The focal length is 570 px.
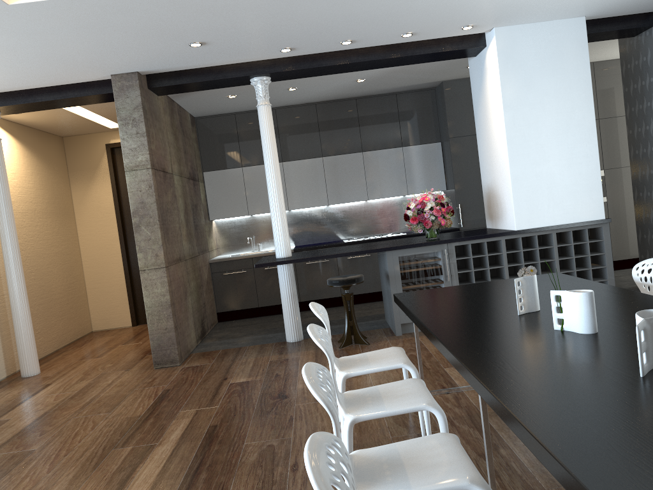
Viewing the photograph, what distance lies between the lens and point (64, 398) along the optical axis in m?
5.13

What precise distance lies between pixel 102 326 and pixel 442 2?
677cm

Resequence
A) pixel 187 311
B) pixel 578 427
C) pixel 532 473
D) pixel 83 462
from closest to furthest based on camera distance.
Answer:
1. pixel 578 427
2. pixel 532 473
3. pixel 83 462
4. pixel 187 311

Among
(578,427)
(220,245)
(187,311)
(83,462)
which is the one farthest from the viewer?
(220,245)

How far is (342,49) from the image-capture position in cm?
578

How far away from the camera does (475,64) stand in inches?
253

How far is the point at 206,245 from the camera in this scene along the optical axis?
7.96 metres

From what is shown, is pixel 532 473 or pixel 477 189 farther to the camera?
pixel 477 189

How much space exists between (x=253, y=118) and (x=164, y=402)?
192 inches

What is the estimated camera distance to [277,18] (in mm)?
4653

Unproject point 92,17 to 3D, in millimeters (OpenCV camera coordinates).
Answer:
(-1709, -1662, 4135)

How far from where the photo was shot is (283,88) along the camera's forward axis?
719 cm

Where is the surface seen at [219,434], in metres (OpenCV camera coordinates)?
(-0.71, 1.26, 3.76)

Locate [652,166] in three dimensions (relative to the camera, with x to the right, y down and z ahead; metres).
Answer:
(3.68, -0.89, 6.39)

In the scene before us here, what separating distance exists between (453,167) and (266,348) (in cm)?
383

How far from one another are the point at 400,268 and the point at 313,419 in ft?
7.90

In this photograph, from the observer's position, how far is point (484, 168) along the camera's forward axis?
6.60 metres

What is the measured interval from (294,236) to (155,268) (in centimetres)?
333

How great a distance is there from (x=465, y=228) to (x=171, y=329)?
14.4 feet

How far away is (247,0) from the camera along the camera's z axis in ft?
13.7

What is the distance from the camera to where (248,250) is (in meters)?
8.81

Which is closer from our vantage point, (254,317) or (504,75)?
(504,75)

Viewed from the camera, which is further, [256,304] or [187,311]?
[256,304]
